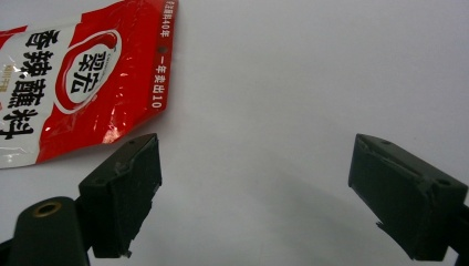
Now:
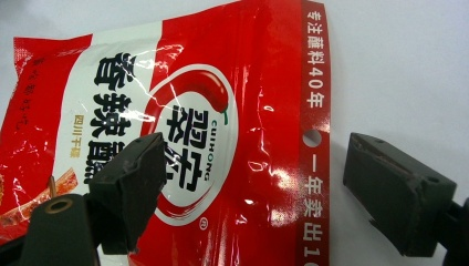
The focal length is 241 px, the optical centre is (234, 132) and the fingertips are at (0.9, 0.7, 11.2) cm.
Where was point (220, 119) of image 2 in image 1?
[112, 51]
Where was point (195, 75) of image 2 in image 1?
[100, 36]
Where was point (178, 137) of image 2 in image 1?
[85, 68]
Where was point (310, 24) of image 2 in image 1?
[166, 5]
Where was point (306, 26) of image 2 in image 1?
[164, 5]
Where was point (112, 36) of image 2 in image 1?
[42, 24]
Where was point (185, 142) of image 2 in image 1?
[89, 69]
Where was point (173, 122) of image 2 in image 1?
[83, 63]
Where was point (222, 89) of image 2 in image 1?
[115, 37]
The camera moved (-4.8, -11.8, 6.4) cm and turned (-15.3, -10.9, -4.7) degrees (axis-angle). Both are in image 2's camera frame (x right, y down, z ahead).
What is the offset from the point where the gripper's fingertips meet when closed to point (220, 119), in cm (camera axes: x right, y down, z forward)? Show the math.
Same point in image 1: (112, 51)
Lens distortion: small
With the camera's turn undone = (112, 51) rotated by (15.3, 10.9, 4.7) degrees = (163, -29)
Parallax in y = -29 - 119 = -148 px
Pixels from centre = -29 - 132 = -161 px
Depth = (focal length * move down - pixels from centre * move ahead) / parallax = (241 * (-11.8) - (-161) * 6.4) / (-148) = (-2843.8 - (-1030.4)) / (-148) = -1813.4 / (-148) = 12.3 cm
Right of the camera = (x - centre x) * depth / focal length = (220 - 234) * 12.3 / 241 = -0.7 cm
Down from the camera = (y - centre y) * depth / focal length = (119 - 132) * 12.3 / 241 = -0.7 cm
From the fingertips = (right, down, depth) - fingertips = (-0.7, -0.7, 12.3) - (0.9, 0.7, 11.2) = (-1.6, -1.4, 1.1) cm
Between the fingers? maybe
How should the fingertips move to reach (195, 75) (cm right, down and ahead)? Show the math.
Same point in image 1: (100, 36)
Lens distortion: small
With the camera's turn undone = (100, 36) rotated by (15.3, 10.9, 4.7) degrees = (150, -47)
Parallax in y = -47 - 75 = -122 px
Pixels from centre = -47 - 132 = -179 px
Depth = (focal length * move down - pixels from centre * move ahead) / parallax = (241 * (-11.8) - (-179) * 6.4) / (-122) = (-2843.8 - (-1145.6)) / (-122) = -1698.2 / (-122) = 13.9 cm
Right of the camera = (x - centre x) * depth / focal length = (195 - 234) * 13.9 / 241 = -2.2 cm
Down from the camera = (y - centre y) * depth / focal length = (75 - 132) * 13.9 / 241 = -3.3 cm
From the fingertips = (right, down, depth) - fingertips = (-2.2, -3.3, 13.9) - (0.9, 0.7, 11.2) = (-3.1, -4.0, 2.7) cm
Between the fingers? no
